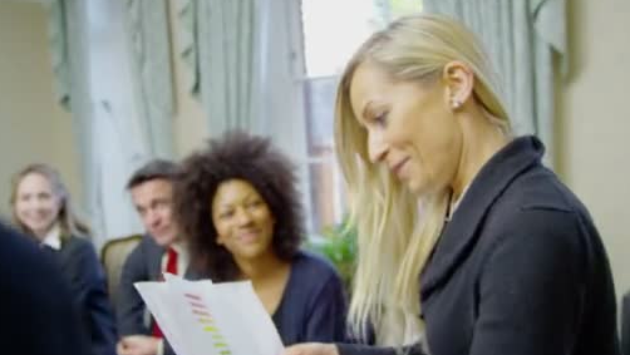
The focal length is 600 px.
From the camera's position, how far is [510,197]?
2.26 ft

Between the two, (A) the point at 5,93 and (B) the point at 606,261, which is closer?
(B) the point at 606,261

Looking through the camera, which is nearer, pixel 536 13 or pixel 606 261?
pixel 606 261

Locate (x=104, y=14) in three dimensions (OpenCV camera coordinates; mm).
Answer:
(-1176, -913, 3408)

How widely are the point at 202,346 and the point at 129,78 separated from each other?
253 cm

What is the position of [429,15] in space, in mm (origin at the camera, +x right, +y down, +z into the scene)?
(154, -216, 801)

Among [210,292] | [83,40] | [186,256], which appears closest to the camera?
[210,292]

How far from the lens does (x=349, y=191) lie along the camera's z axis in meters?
1.05

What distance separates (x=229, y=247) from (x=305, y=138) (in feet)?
3.80

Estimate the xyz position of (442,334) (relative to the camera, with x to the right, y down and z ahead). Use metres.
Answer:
(0.16, 0.19, 0.74)

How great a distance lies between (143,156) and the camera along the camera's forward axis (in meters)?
3.18

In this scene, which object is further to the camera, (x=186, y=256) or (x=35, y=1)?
(x=35, y=1)

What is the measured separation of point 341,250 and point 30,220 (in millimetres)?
1286

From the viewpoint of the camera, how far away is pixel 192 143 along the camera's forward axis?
9.78ft

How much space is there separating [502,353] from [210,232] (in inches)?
52.7

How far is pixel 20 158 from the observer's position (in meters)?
3.59

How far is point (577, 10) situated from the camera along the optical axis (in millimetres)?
1805

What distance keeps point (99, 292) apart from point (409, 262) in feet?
5.83

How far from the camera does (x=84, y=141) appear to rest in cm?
332

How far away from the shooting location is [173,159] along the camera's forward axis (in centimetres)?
293

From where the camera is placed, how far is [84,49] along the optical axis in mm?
3302

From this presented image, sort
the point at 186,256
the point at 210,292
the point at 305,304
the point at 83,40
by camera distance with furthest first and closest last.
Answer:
the point at 83,40 → the point at 186,256 → the point at 305,304 → the point at 210,292

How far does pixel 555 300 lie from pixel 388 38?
403 mm
